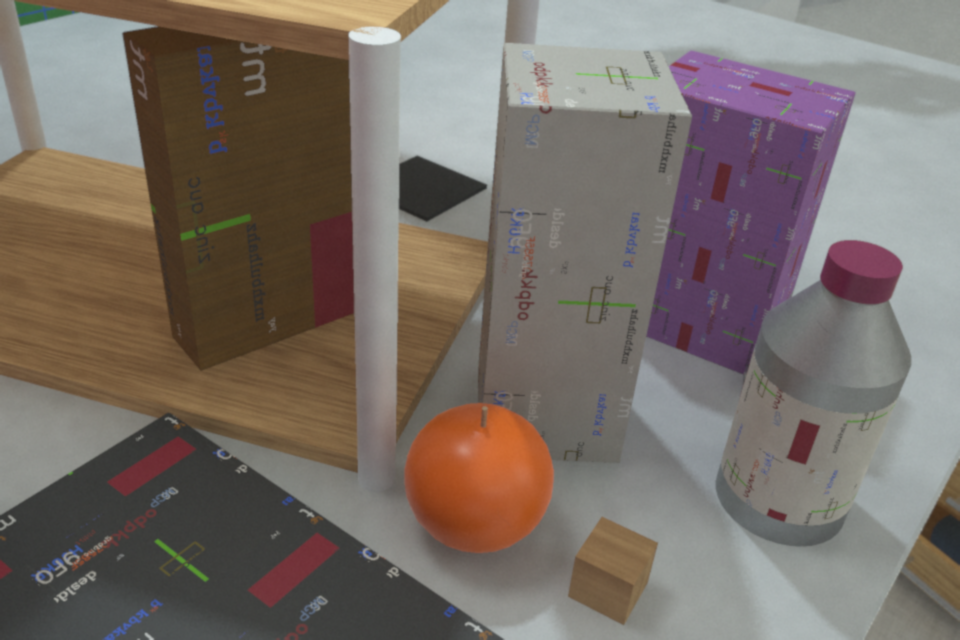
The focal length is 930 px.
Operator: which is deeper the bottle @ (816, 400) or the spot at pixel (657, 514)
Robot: The spot at pixel (657, 514)
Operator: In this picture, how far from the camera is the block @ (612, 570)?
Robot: 391 mm
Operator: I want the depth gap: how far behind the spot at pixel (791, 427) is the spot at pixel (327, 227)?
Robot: 102 mm
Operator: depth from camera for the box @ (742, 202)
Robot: 497 mm
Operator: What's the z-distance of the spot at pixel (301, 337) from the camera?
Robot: 535 mm
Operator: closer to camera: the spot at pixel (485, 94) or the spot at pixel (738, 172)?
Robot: The spot at pixel (738, 172)
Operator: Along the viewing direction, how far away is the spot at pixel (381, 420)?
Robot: 429 mm
